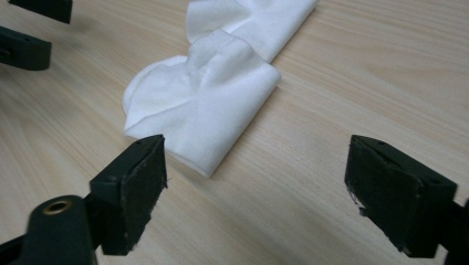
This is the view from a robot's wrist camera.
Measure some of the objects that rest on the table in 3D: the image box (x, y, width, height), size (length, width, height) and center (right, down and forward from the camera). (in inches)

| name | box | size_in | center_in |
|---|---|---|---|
| white cloth | [123, 31, 157, 146] | [3.6, 3.2, 1.2] | [-1.2, -1.1, 6.1] |

